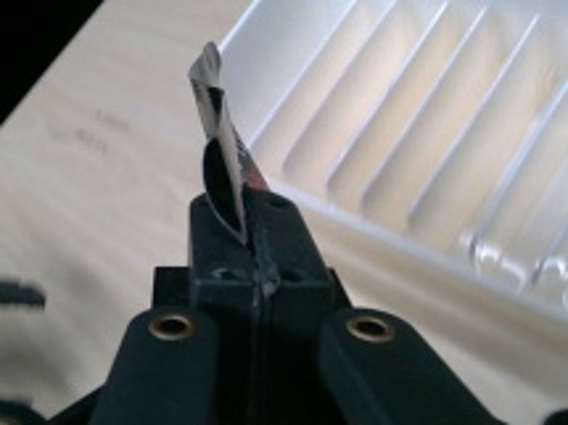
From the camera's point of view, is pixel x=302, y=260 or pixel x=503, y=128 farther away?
pixel x=503, y=128
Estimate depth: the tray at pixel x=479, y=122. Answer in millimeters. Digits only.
301
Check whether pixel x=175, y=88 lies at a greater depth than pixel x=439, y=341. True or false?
true
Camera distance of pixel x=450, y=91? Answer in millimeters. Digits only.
322
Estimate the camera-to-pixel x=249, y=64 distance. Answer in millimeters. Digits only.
346
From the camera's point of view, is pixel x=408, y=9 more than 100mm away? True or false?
true
